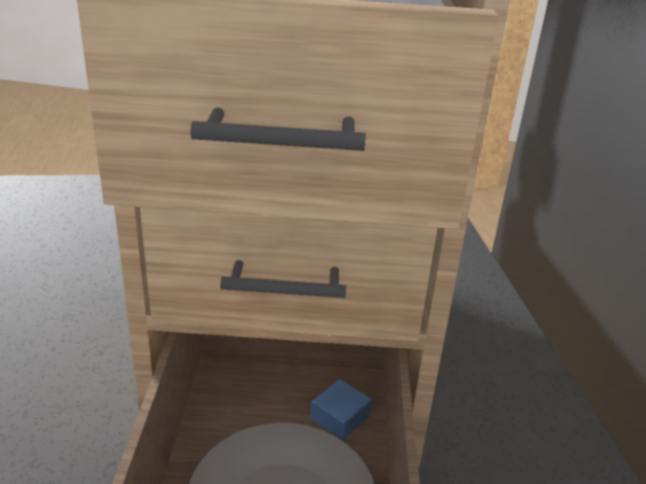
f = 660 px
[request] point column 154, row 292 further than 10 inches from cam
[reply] yes
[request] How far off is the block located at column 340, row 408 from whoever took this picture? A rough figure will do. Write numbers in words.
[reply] twenty-eight inches
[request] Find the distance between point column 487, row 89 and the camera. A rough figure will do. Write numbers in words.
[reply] nineteen inches
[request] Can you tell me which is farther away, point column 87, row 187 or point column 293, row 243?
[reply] point column 87, row 187
